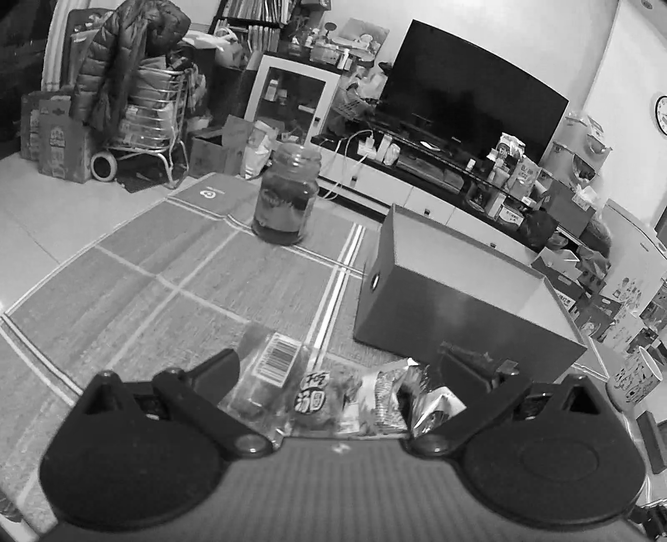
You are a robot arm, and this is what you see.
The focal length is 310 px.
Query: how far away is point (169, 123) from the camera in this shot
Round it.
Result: 1.07 metres
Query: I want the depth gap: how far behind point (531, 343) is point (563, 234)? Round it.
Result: 1.21 metres
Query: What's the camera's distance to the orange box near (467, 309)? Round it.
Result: 0.29 metres
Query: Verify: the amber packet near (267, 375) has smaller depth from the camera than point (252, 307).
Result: yes
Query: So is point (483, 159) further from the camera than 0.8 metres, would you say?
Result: yes
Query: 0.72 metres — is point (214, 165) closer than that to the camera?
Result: no
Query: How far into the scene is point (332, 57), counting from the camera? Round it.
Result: 1.37 metres
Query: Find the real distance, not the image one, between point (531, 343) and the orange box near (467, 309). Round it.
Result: 0.10 metres
